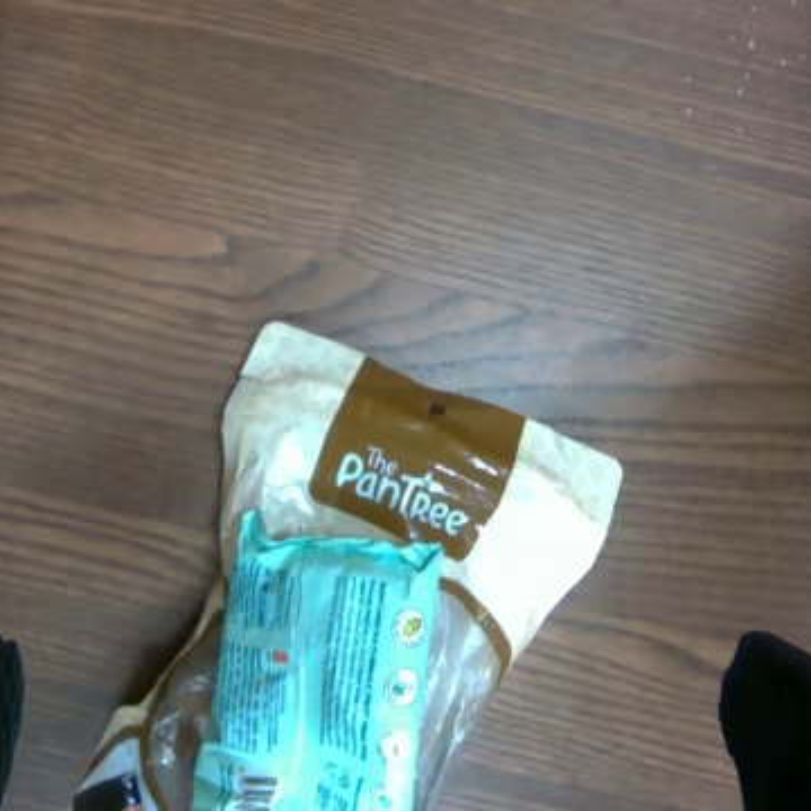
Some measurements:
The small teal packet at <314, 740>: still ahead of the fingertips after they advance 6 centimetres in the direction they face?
yes

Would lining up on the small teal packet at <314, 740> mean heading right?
no

